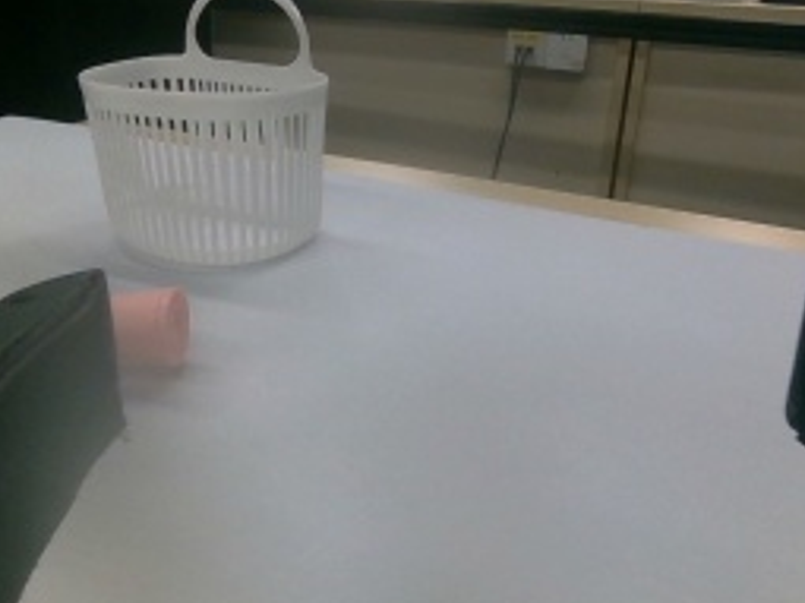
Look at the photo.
1. With an aperture of 3.2 inches, is the gripper too narrow for the basket at column 206, row 127?
Options: No | Yes
Yes
2. Without touching the camera, which way should the basket at column 206, row 127 be moved sideways so that it's centred horizontally in the frame?
Options: right | left
right
